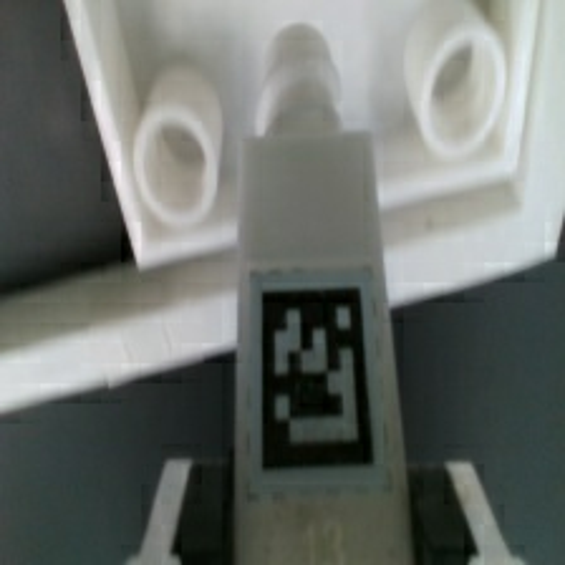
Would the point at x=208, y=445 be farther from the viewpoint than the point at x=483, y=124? Yep.
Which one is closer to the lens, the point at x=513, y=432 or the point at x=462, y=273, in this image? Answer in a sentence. The point at x=462, y=273 sits closer.
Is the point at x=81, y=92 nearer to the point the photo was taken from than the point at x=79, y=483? Yep.
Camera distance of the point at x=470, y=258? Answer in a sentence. I'd estimate 18.6 cm.
